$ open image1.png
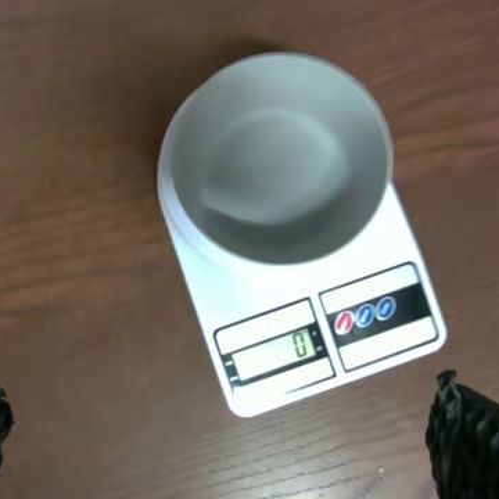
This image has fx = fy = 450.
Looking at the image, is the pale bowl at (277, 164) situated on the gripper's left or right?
Right

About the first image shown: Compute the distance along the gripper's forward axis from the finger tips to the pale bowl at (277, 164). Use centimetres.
21.2 cm

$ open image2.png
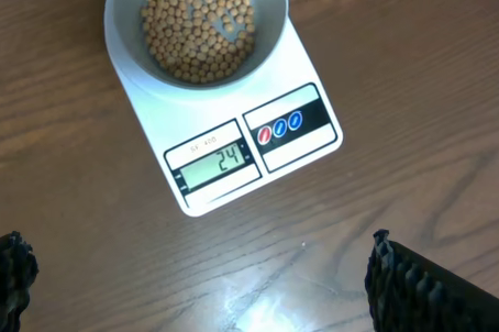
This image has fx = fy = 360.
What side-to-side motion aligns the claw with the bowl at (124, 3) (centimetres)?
Left 5.6 cm

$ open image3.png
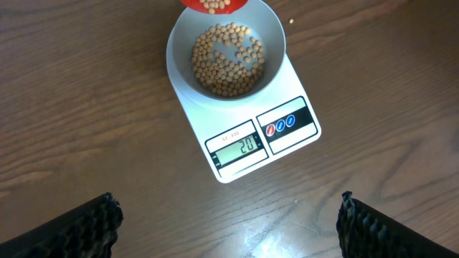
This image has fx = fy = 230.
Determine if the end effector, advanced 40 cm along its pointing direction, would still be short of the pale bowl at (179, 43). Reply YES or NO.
NO

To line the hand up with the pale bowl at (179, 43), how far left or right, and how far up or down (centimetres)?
Left 5.6 cm and up 4.5 cm

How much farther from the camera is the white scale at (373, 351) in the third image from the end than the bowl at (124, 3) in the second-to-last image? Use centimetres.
4.1 cm

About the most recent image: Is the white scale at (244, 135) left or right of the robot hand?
Right

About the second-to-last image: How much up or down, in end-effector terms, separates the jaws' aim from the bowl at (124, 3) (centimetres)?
Up 4.5 cm

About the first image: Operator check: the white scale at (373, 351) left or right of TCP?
Right

